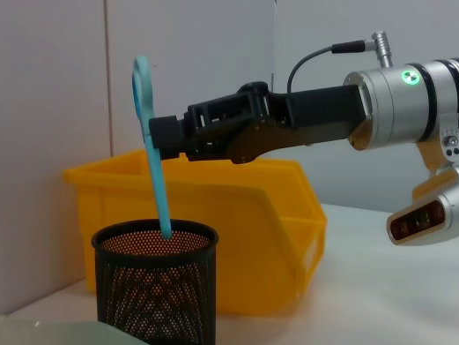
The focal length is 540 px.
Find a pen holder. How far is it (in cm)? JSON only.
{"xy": [155, 281], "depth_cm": 32.6}
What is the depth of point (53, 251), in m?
0.504
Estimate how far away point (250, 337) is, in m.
0.440
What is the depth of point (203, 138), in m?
0.338
